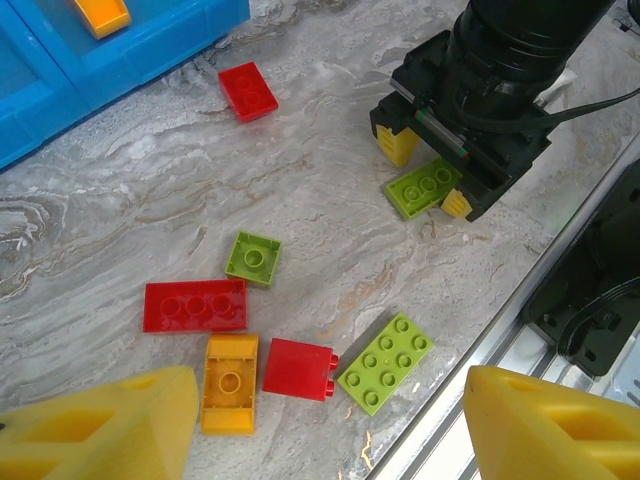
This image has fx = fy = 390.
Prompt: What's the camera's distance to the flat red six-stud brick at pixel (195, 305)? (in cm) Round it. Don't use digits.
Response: twenty-five centimetres

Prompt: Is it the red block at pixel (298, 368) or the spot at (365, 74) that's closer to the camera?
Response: the red block at pixel (298, 368)

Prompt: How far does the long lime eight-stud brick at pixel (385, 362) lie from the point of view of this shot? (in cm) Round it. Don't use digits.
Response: twenty-five centimetres

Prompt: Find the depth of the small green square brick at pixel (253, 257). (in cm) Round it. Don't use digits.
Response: twenty-seven centimetres

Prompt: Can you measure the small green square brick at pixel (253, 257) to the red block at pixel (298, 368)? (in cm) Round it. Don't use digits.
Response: eight centimetres

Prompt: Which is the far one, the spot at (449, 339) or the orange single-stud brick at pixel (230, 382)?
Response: the spot at (449, 339)

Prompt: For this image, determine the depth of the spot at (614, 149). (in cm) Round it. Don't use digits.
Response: thirty-six centimetres

